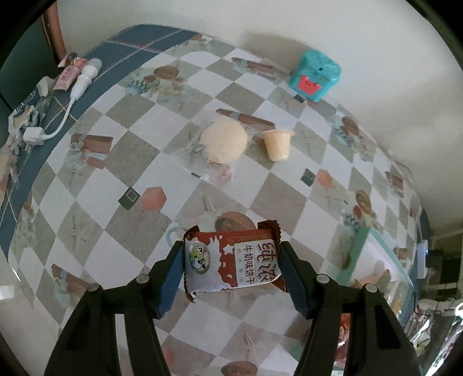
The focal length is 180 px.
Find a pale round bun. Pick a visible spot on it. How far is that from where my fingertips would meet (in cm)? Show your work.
Where the fingertips would meet: at (230, 245), depth ~ 13.1 cm
Pale round bun: at (224, 140), depth ~ 17.9 cm
Forward = object depth - fingertip depth = 17.9 - 13.1 = 4.8 cm
Right of the fingertips ~ -0.6 cm
Down from the fingertips ~ -9.6 cm
Distance = sqrt(forward**2 + right**2 + down**2) = sqrt(4.8**2 + (-0.6)**2 + (-9.6)**2) = 10.7 cm
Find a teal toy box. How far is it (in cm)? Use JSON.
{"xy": [317, 73], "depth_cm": 22.6}
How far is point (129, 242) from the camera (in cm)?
17.5
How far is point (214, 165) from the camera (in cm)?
21.8
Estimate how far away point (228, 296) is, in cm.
18.1
